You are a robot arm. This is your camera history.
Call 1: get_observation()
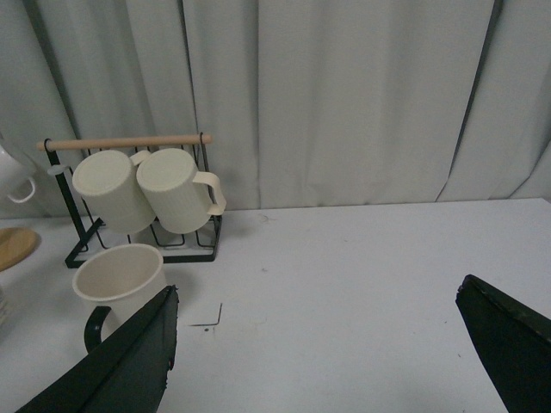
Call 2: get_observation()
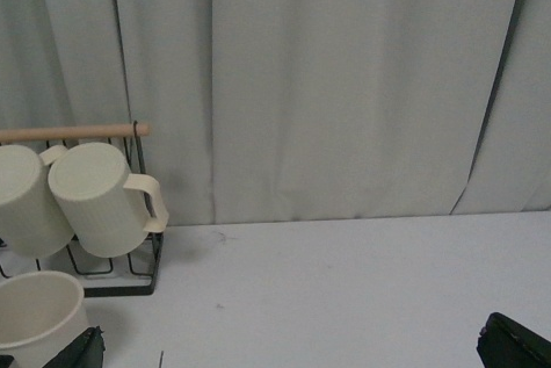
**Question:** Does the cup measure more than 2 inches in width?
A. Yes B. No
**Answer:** A. Yes

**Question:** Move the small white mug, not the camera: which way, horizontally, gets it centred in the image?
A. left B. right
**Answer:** B. right

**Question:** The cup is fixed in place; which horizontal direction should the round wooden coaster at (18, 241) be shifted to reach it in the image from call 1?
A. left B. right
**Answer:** B. right

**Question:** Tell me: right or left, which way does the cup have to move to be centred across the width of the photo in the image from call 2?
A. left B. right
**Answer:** B. right

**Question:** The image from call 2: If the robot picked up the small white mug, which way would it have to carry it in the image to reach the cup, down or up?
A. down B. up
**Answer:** B. up

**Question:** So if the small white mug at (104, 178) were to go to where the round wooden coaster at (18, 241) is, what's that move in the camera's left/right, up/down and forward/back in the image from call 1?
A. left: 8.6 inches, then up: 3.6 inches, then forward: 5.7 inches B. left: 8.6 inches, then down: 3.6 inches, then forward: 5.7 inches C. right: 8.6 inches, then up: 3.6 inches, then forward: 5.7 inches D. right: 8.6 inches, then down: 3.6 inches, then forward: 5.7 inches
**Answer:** B. left: 8.6 inches, then down: 3.6 inches, then forward: 5.7 inches

